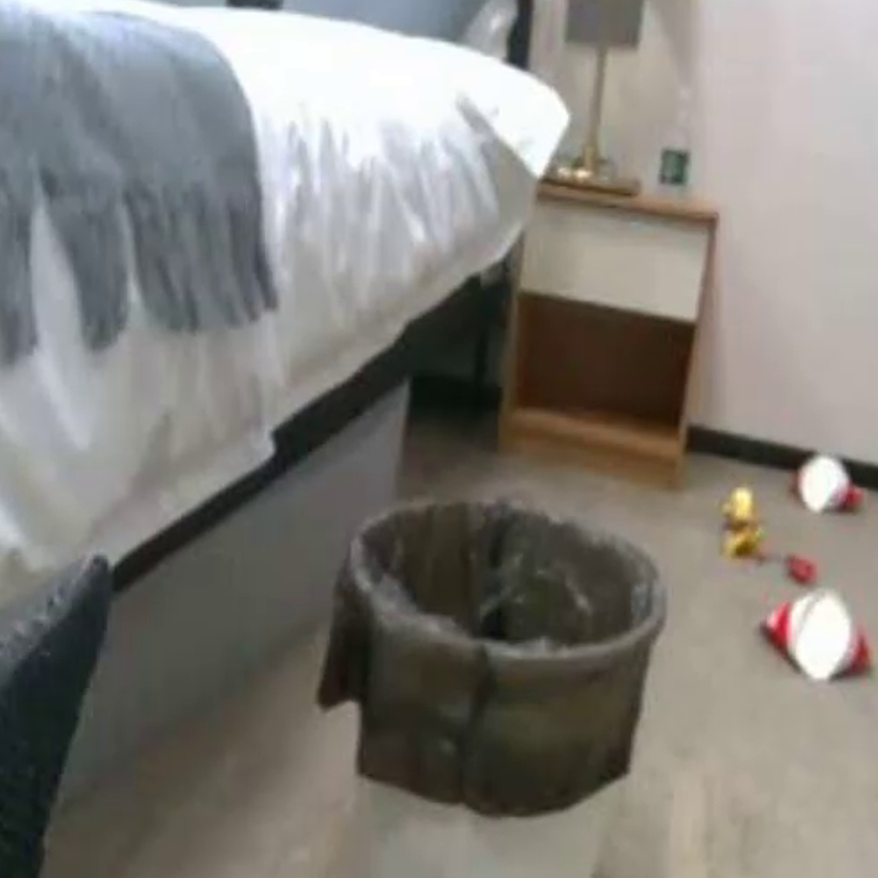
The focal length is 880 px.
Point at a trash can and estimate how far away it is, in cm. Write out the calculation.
Pixel: (463, 825)
Opposite edges: (360, 727), (615, 788)
Size in the image = sqrt((615 - 360)^2 + (788 - 727)^2) = 262 px
Real size: about 19.0 cm
Depth = focal length * real size / size in the image = 880 * 19.0 / 262 = 63.8 cm
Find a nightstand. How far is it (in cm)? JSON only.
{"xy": [606, 257], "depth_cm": 170.2}
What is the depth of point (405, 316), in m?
1.260
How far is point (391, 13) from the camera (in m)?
1.698
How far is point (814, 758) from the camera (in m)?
1.045
